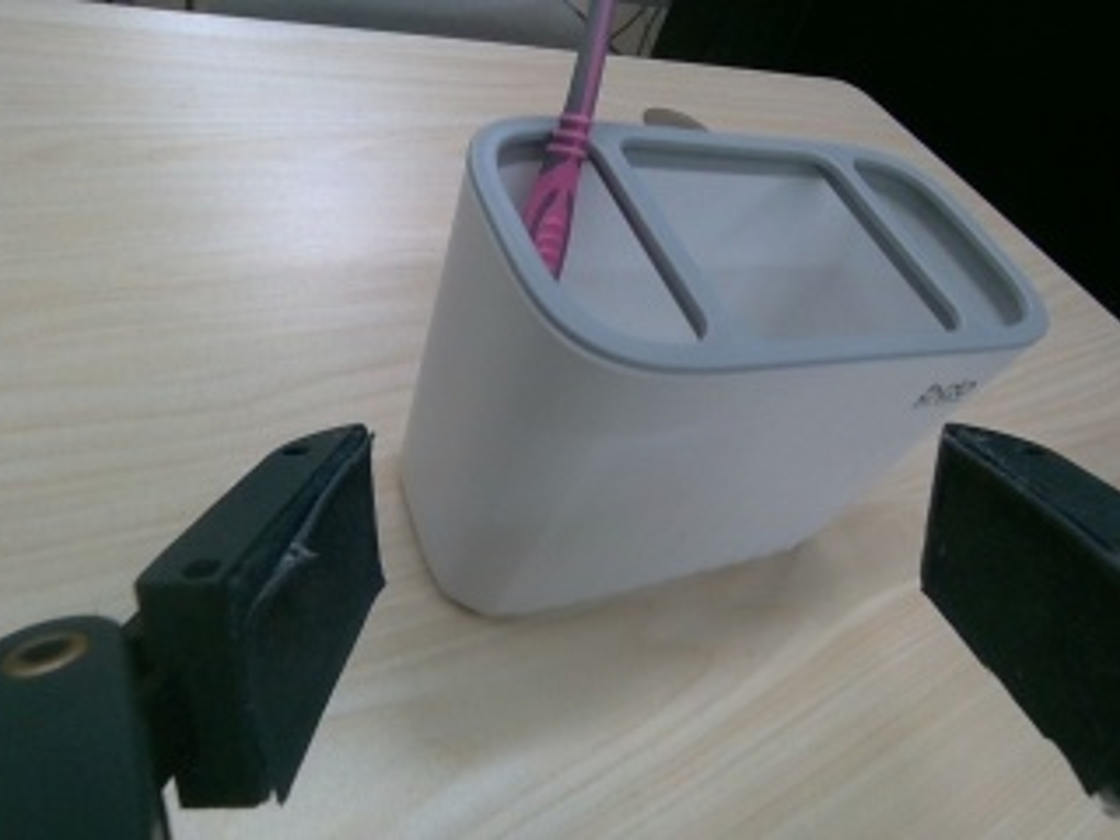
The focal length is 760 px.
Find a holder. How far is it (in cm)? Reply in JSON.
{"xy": [677, 400], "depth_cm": 14.1}
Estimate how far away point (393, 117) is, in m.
0.358
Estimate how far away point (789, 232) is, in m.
0.235
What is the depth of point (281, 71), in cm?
35.0
